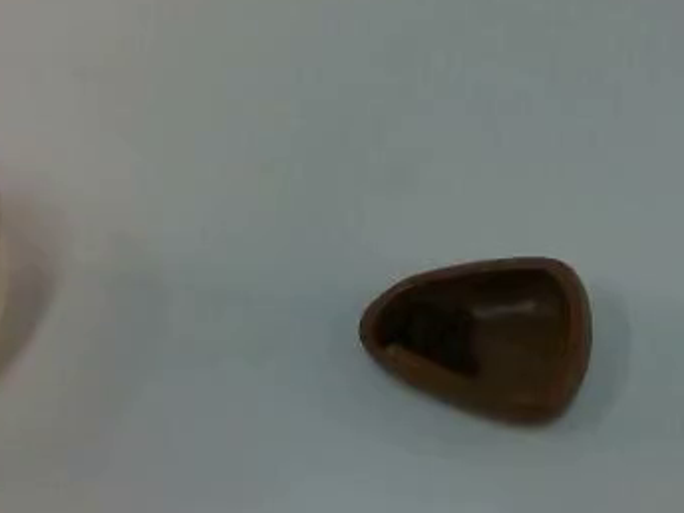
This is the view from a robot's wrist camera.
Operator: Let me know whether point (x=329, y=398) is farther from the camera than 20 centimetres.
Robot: Yes.
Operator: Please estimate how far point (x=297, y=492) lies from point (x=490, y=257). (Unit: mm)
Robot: They're about 138 millimetres apart.
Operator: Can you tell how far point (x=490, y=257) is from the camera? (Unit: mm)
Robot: Somewhere near 534 millimetres.
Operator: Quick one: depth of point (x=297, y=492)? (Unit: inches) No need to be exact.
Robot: Its depth is about 19 inches.
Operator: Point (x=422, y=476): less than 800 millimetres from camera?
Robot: Yes.
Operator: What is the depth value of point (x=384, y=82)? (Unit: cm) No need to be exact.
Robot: Roughly 61 centimetres from the viewpoint.
